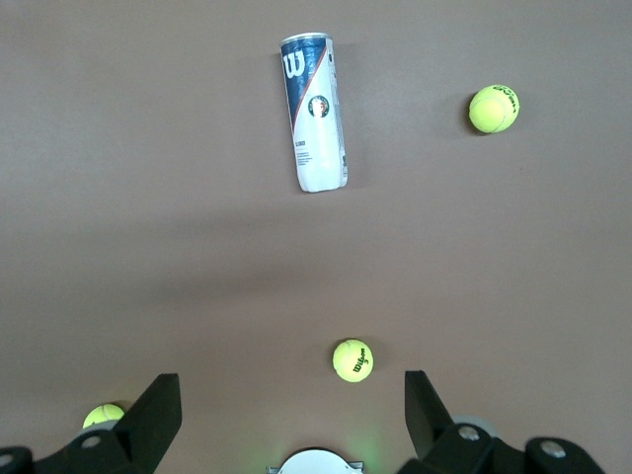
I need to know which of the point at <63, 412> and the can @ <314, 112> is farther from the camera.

point at <63, 412>

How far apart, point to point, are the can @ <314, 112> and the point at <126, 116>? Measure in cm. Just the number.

30.3

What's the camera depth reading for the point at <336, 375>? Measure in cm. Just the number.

69.8

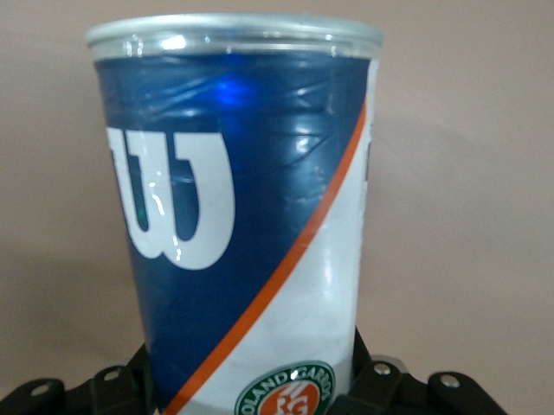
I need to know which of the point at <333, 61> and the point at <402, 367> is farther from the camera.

point at <402, 367>

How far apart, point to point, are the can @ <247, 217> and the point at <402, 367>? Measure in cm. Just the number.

11.3

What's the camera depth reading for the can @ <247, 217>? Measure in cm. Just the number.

7.7

